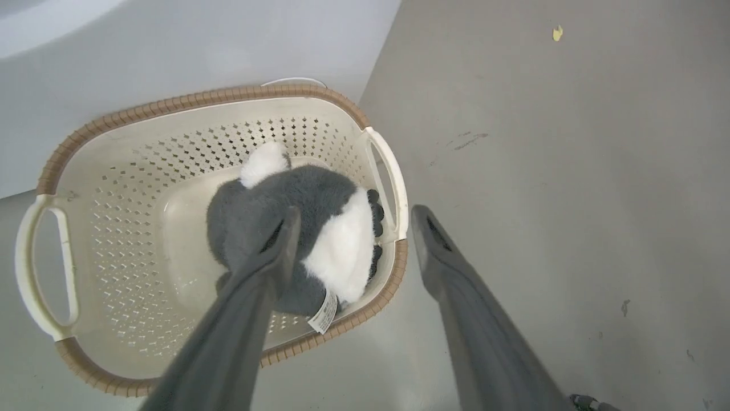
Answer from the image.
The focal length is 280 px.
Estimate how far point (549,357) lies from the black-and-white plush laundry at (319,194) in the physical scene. Roughly 469 mm in a straight line.
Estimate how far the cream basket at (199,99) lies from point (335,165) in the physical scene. Roughly 172 mm in a straight line.
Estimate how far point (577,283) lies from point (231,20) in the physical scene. Roughly 610 mm in a straight line.
